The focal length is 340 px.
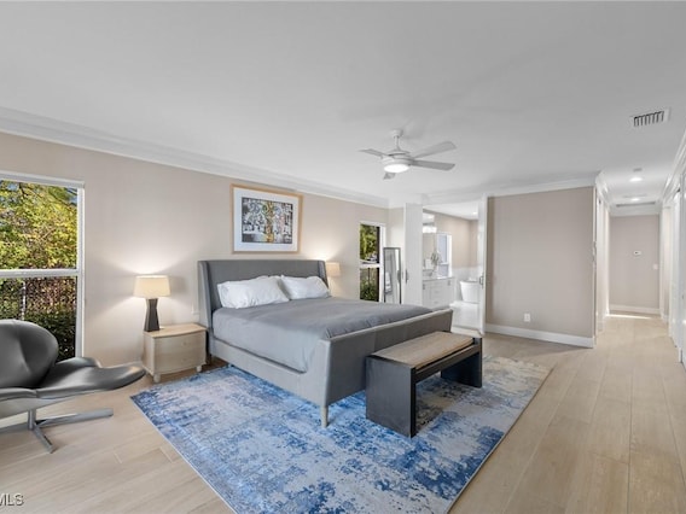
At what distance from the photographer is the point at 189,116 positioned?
2.97 metres

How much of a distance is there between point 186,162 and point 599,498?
4637 millimetres

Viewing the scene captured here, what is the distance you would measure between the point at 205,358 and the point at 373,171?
3307 millimetres

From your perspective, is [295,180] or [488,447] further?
[295,180]

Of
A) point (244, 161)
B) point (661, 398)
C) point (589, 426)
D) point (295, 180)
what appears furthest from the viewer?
point (295, 180)

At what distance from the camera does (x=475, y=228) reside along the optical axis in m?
10.9

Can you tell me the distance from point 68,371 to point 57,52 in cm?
229

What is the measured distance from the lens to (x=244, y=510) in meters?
1.75

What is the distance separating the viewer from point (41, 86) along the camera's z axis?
241cm

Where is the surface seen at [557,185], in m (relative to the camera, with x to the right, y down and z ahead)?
(3.22, -1.09, 5.34)

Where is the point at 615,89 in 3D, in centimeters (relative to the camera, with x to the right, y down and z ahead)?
(196, -121, 259)

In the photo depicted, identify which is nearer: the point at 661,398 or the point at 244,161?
the point at 661,398

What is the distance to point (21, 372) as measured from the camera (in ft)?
7.95

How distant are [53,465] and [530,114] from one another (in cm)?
434

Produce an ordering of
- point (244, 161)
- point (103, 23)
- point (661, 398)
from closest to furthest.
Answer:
point (103, 23), point (661, 398), point (244, 161)

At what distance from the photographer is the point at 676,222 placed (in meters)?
5.21

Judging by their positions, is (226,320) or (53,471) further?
(226,320)

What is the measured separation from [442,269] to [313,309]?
6394 mm

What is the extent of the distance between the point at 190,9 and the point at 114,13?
41cm

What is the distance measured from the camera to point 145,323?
11.8 feet

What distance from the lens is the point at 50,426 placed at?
2480 millimetres

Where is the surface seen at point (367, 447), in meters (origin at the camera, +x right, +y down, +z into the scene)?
(0.16, 1.31, 2.38)

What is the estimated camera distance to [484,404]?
10.1 ft
